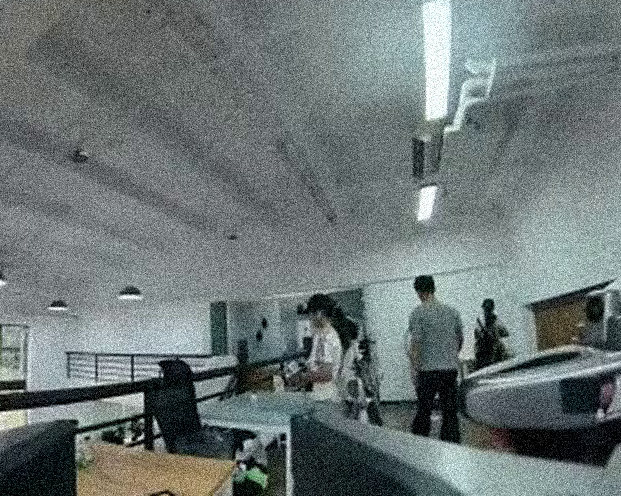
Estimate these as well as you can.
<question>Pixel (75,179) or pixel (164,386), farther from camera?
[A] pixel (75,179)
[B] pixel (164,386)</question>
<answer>A</answer>
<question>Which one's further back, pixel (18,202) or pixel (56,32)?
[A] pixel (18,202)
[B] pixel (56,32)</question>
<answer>A</answer>
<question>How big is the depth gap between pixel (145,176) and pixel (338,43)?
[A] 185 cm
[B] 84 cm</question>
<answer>A</answer>
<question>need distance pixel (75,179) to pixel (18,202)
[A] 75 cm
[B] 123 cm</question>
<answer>B</answer>
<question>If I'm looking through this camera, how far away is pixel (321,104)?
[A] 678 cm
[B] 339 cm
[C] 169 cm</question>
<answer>B</answer>
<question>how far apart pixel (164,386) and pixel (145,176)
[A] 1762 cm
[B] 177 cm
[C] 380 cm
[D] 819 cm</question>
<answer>C</answer>
